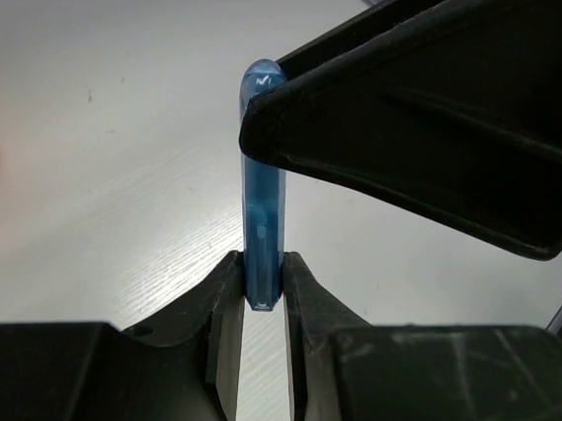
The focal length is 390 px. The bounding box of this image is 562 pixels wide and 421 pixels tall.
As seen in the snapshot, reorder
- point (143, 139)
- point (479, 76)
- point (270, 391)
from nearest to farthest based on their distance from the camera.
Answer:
point (479, 76)
point (270, 391)
point (143, 139)

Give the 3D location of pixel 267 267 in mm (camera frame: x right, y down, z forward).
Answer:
(-5, 19, 126)

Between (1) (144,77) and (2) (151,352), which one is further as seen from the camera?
(1) (144,77)

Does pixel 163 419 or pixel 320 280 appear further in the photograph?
pixel 320 280

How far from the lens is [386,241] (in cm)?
41.8

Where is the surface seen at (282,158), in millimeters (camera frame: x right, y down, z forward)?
(0, -12, 90)

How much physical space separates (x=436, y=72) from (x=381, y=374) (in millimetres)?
66

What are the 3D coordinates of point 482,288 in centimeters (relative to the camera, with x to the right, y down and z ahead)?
(22.0, 8.5, 41.6)

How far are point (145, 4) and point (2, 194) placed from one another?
0.313 metres

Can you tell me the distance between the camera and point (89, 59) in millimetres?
447

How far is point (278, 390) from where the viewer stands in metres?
0.054

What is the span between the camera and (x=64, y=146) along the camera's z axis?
0.389 m

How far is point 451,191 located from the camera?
0.290 feet

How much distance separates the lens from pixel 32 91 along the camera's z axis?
1.348 feet

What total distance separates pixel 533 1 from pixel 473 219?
44 millimetres

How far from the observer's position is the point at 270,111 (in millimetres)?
85

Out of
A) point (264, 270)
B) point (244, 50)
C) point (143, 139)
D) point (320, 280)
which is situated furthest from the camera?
point (244, 50)

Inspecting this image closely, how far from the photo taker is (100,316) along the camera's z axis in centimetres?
32.2

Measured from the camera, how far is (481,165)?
8.5cm

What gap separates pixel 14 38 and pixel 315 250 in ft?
1.371

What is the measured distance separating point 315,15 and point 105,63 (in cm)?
31.1

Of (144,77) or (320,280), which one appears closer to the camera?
(320,280)

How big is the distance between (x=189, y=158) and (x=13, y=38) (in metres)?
0.253
